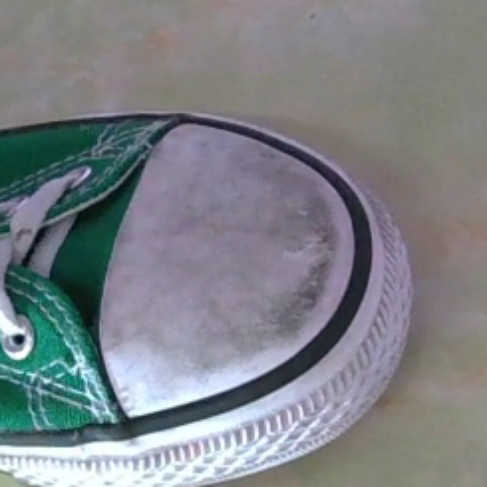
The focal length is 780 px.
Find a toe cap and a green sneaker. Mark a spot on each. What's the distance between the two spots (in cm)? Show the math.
Toe cap: pixel (229, 269), depth ≈ 15.2 cm
Green sneaker: pixel (106, 303), depth ≈ 15.5 cm
Gap across the image ≈ 2.6 cm
Depth gap = 15.5 - 15.2 = 0.3 cm
Straight-line distance = sqrt(gap across the image^2 + depth gap^2) = sqrt(2.6^2 + 0.3^2) = 2.6 cm
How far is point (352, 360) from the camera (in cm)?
14.9
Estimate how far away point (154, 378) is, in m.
0.151
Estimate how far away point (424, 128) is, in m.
0.196
